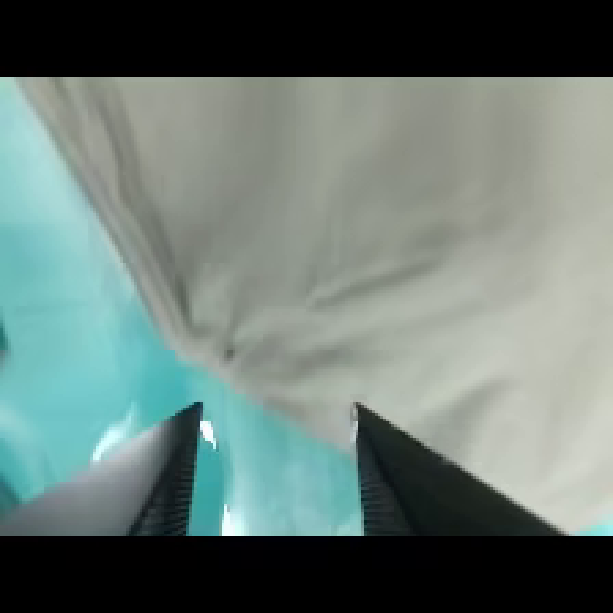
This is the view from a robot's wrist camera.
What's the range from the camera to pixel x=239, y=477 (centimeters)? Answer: 31.1cm.
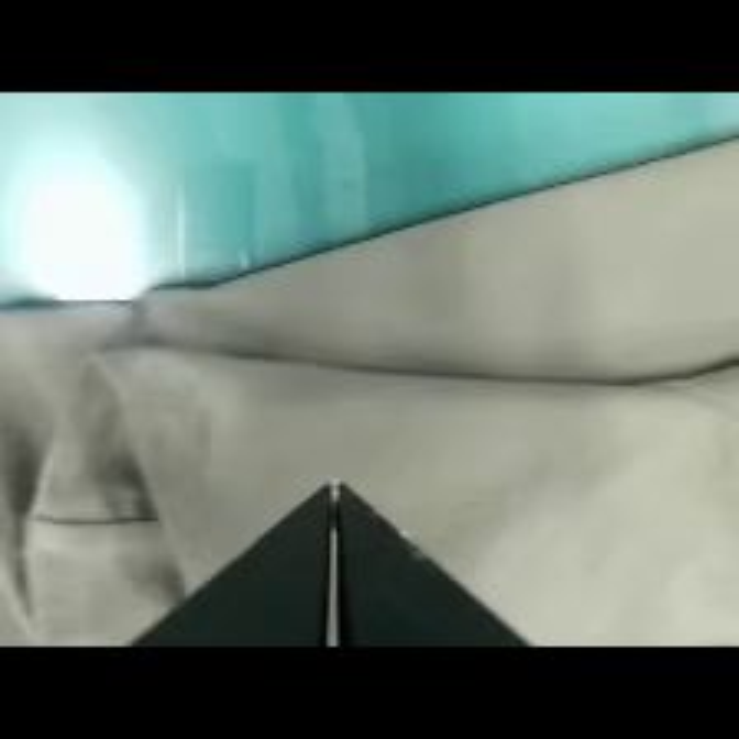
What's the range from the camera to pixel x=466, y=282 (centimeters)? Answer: 25.3cm.
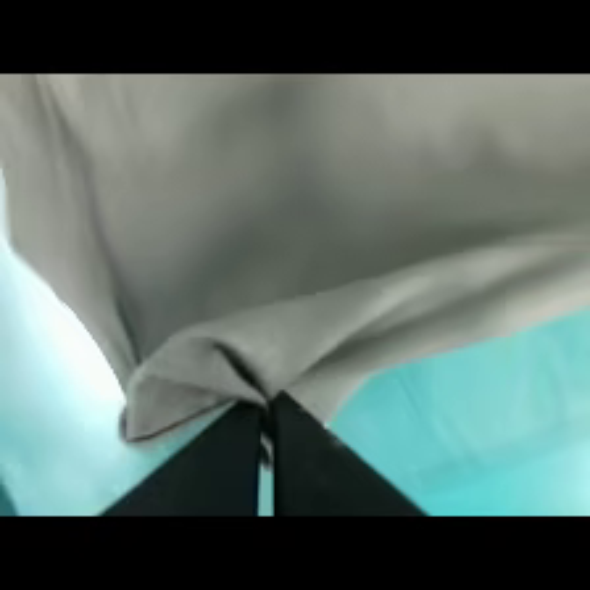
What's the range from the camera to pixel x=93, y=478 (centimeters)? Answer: 32.9cm.
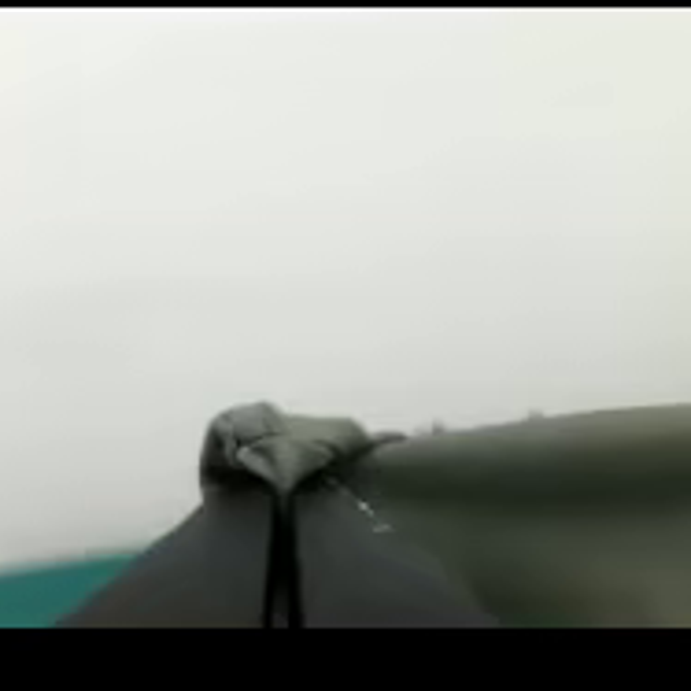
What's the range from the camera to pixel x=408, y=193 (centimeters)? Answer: 43.2cm.
